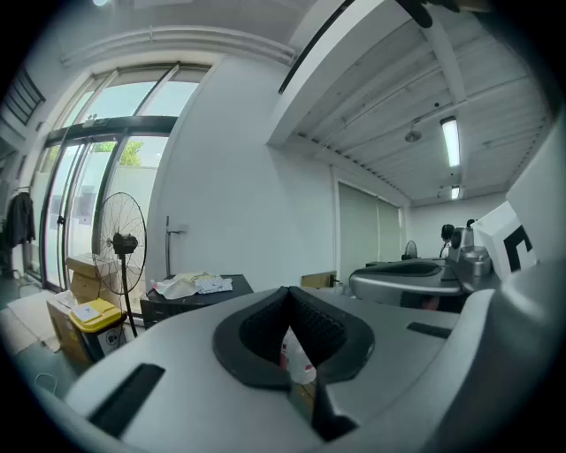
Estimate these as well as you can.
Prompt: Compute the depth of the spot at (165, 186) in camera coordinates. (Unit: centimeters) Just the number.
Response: 100.6

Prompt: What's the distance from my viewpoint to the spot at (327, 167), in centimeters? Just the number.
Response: 208.8

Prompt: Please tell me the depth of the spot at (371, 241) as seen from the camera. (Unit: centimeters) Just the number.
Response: 275.9

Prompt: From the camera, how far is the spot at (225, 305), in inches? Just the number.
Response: 2.9

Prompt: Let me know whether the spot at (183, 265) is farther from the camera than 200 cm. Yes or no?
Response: no

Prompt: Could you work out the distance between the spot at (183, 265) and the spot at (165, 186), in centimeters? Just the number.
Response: 78.0

